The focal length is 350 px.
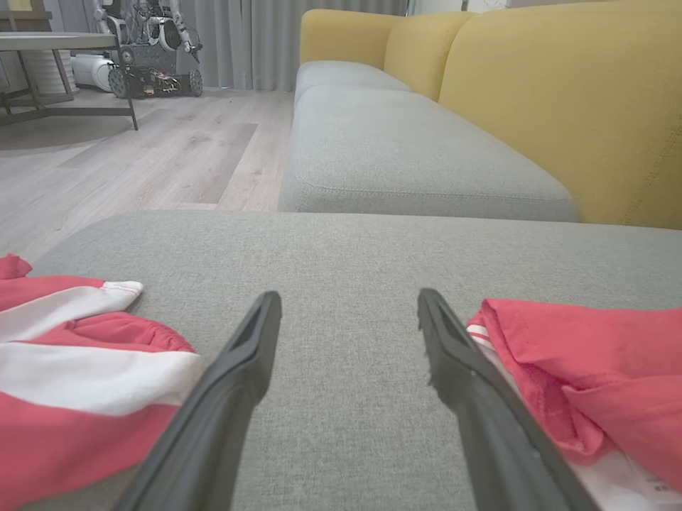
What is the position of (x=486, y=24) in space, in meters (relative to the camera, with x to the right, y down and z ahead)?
(0.487, -0.772, 1.156)

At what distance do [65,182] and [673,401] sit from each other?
1.72 meters

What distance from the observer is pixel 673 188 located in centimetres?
56.9

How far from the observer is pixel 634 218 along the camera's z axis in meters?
0.61

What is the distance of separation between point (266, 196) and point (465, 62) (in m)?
0.88

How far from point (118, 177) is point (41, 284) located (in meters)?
1.38

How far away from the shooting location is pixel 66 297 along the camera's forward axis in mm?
215

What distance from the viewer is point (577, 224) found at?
0.44m

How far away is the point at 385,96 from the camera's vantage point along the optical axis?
124.3 centimetres

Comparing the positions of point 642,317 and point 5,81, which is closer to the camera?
point 642,317

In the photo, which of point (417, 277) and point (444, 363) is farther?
point (417, 277)

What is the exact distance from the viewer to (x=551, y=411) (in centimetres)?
16.7

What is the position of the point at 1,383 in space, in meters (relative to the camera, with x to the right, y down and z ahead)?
(-0.137, 0.052, 0.134)

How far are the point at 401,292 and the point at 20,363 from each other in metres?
0.23

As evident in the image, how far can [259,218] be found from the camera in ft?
1.34

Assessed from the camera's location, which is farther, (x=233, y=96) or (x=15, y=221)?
(x=233, y=96)

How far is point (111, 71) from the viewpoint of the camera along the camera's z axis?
264.0cm

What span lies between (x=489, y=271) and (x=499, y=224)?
0.14 meters

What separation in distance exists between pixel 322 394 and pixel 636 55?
0.80m

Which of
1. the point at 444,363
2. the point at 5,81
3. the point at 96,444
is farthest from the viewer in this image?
the point at 5,81

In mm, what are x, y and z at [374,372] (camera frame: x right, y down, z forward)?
(21, 73, 212)

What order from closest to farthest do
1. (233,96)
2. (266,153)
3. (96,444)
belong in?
(96,444), (266,153), (233,96)

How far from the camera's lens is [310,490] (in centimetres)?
15.6
